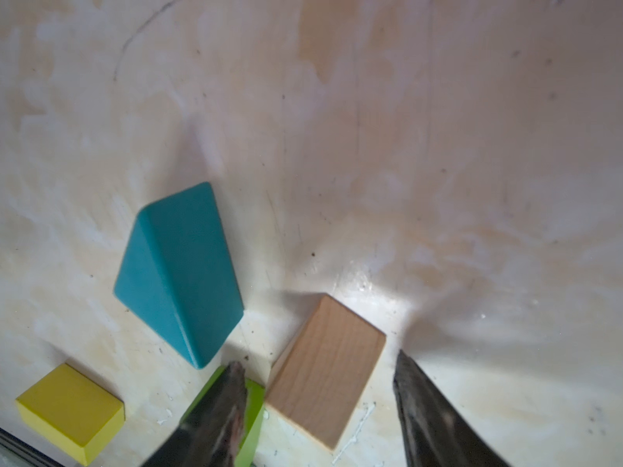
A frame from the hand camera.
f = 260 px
Compared to the teal wedge near 182,274, is the wood block near 325,371 more to the left or to the right in this photo? Answer: right
On the screen, to get to the teal wedge near 182,274, which vertical direction does the wood block near 325,371 need to take? Answer: up
